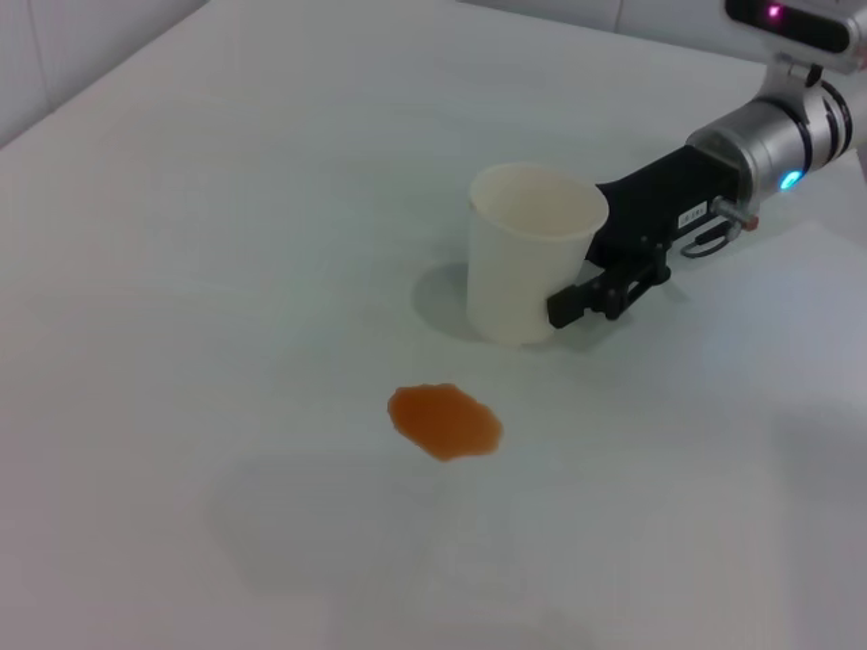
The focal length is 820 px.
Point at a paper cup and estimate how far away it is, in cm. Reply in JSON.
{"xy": [527, 271], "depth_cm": 41.3}
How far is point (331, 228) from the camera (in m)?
0.52
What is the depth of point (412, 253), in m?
0.51
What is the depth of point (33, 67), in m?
0.57
